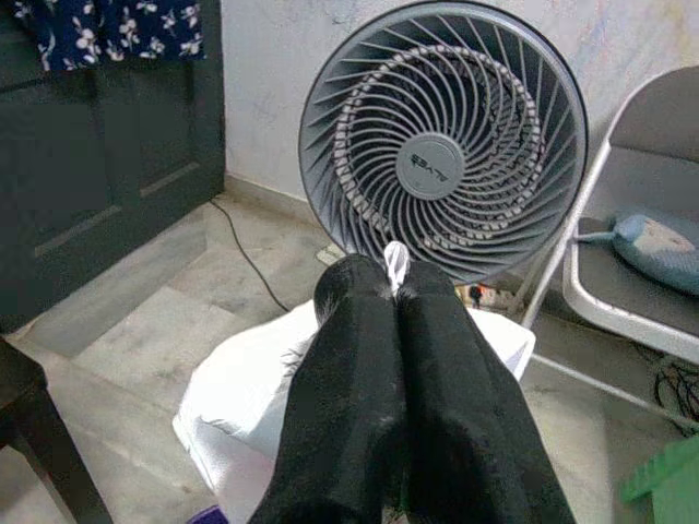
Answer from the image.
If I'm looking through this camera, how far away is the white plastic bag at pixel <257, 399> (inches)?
I'd estimate 3.9 inches.
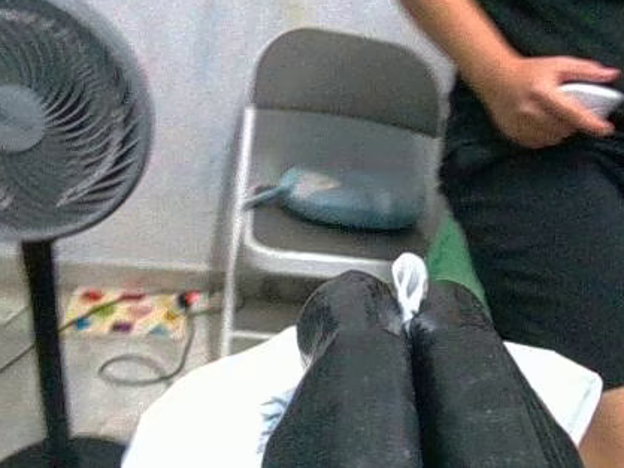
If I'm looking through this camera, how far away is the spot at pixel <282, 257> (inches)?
I'd estimate 41.5 inches.
